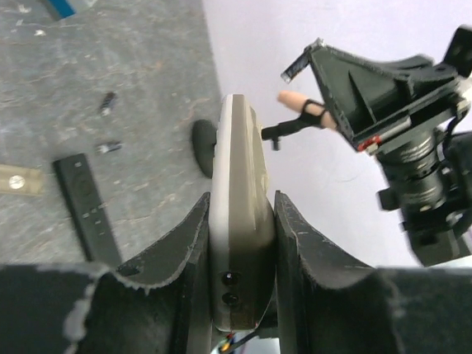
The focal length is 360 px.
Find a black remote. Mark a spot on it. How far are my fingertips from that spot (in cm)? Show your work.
Where the fingertips would meet: pixel (245, 203), depth: about 14.9 cm
Black remote: pixel (83, 201), depth: about 35.5 cm
Ahead = object depth - fingertip depth = 35.5 - 14.9 = 20.6 cm
Right of the fingertips: about -16.5 cm
Down from the fingertips: about 2.6 cm
Distance = sqrt(ahead^2 + right^2 + down^2) = sqrt(20.6^2 + (-16.5)^2 + 2.6^2) = 26.5 cm
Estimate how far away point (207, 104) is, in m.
0.748
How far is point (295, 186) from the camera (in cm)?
85.9
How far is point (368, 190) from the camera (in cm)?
81.3
